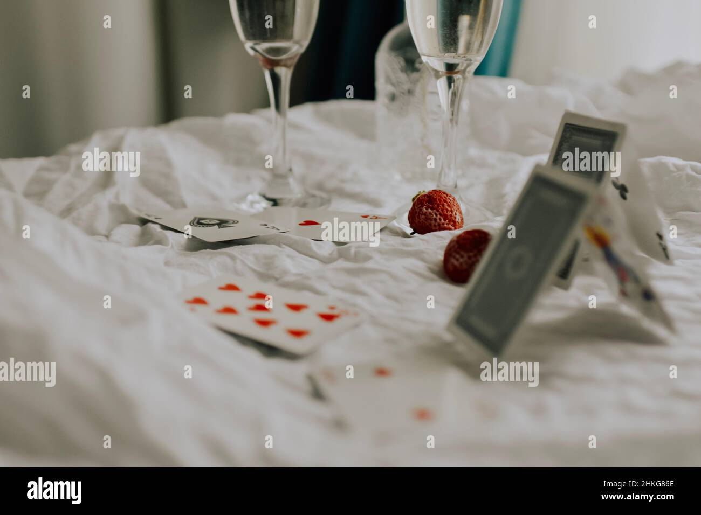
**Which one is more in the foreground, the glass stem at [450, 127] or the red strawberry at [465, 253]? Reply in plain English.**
The nearer one is the red strawberry.

